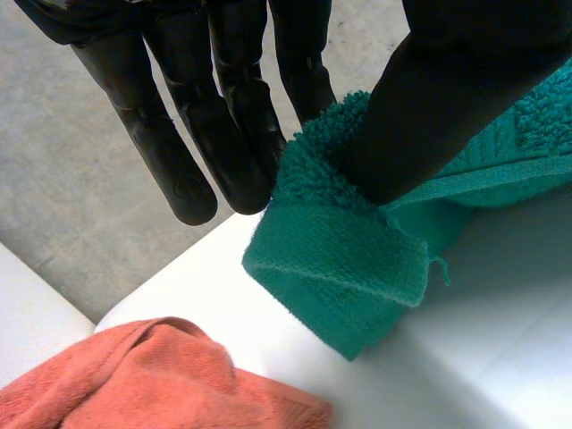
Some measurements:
distance to the surface at (190, 317) minus distance to the surface at (346, 405):
0.207 meters.
distance to the surface at (32, 274) minus distance to the surface at (433, 369):
0.383 meters.
the surface at (42, 277) depth estimate:
0.604 meters.
camera depth of the surface at (2, 122):
0.539 meters.
